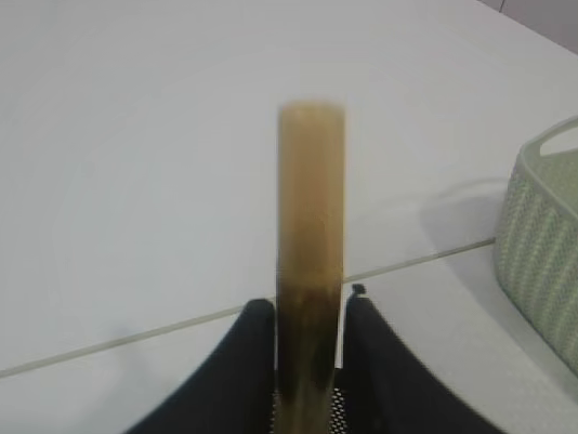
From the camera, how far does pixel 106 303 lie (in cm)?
31.3

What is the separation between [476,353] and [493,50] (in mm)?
493

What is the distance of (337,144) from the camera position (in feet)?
0.330

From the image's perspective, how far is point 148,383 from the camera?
10.95 inches

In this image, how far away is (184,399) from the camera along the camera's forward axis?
8.0 centimetres

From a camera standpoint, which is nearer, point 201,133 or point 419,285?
point 419,285

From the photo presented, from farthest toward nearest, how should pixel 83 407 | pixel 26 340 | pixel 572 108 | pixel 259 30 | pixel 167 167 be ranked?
pixel 259 30
pixel 572 108
pixel 167 167
pixel 26 340
pixel 83 407

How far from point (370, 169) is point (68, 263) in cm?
24.2

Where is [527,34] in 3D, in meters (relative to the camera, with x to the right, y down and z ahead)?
(0.335, -0.257, 0.737)

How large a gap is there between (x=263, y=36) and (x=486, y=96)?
0.268 meters

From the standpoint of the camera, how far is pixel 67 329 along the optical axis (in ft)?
0.977

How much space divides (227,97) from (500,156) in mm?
260

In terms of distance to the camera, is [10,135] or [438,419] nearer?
[438,419]

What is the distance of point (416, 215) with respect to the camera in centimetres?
40.3

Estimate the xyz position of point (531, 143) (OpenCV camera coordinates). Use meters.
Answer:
(0.148, -0.045, 0.321)

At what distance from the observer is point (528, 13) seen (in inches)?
40.51

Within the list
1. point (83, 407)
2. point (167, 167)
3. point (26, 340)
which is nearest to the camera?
point (83, 407)

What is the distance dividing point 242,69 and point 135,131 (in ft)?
0.521

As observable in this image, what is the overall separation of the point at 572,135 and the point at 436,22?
12.09 inches

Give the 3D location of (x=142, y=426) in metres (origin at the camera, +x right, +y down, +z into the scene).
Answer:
(-0.020, 0.028, 0.074)

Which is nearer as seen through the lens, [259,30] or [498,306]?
[498,306]

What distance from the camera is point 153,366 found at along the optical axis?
28.6cm

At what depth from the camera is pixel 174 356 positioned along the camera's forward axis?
292 mm
